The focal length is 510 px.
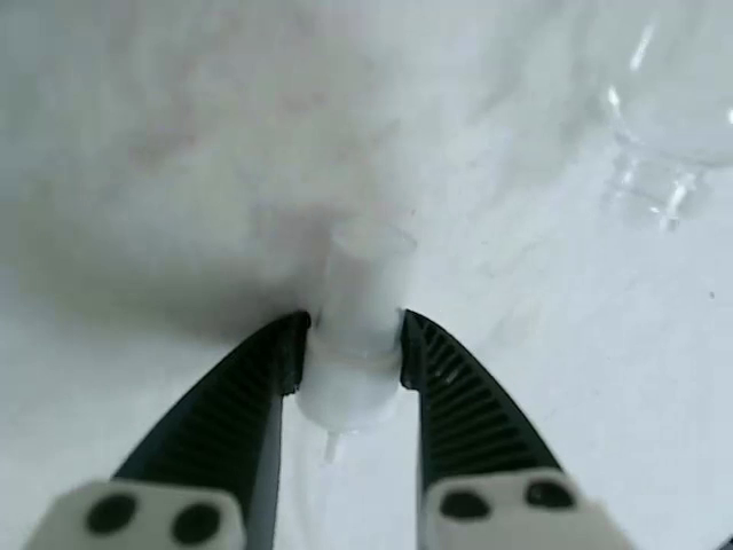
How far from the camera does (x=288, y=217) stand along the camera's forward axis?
0.126 metres

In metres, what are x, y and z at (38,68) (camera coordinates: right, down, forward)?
(-0.061, -0.037, 0.093)

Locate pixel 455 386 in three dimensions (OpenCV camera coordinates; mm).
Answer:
(17, 24, 109)

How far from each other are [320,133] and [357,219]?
0.023 m

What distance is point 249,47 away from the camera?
4.05 inches

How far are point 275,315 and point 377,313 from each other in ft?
0.110

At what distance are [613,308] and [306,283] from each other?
0.120 m

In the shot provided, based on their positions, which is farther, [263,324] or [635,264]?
[635,264]

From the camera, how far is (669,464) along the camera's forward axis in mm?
291

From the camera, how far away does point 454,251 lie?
0.477 feet

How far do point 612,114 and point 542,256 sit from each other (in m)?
0.045

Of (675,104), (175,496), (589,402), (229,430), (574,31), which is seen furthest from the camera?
(589,402)

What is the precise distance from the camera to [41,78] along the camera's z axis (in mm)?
94

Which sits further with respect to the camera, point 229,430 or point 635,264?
point 635,264

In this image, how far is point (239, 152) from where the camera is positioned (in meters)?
0.114

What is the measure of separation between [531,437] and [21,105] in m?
0.112

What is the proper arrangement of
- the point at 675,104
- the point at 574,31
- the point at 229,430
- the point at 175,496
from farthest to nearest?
the point at 675,104 > the point at 574,31 > the point at 229,430 > the point at 175,496

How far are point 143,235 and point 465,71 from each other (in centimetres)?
8.3

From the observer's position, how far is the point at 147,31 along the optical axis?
0.096 m

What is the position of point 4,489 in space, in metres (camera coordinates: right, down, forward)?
(-0.097, 0.056, 0.133)

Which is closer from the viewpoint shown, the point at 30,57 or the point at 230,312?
the point at 30,57

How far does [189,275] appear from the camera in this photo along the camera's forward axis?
0.125 meters

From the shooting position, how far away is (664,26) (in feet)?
0.461
